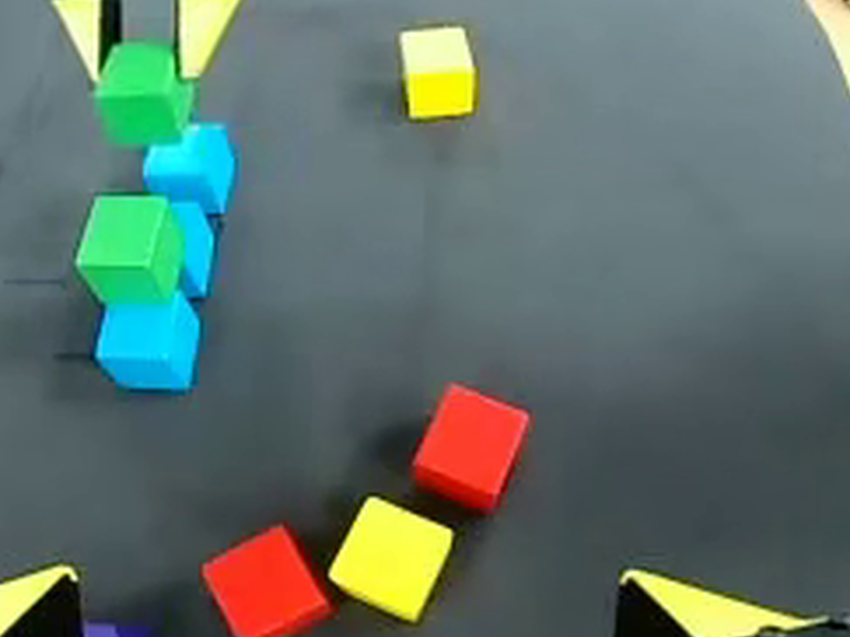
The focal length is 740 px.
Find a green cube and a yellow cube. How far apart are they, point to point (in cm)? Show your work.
Green cube: pixel (138, 246), depth ≈ 25.0 cm
Yellow cube: pixel (393, 551), depth ≈ 22.2 cm
Gap across the image ≈ 13.1 cm
Depth gap = 25.0 − 22.2 = 2.8 cm
Straight-line distance = √(gap across the image² + depth gap²) = √(13.1² + 2.8²) = 13.4 cm
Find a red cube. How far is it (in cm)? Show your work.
Pixel: (470, 446)
Edge pixels: (448, 499), (491, 399)
Apparent span = √((491 − 448)² + (499 − 399)²) = 109 px
Actual span ≈ 3.6 cm
Distance from the camera = focal length × actual span / apparent span = 740 × 3.6 / 109 = 24.4 cm
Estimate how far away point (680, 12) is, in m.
0.37
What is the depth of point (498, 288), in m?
0.29
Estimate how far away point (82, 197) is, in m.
0.34
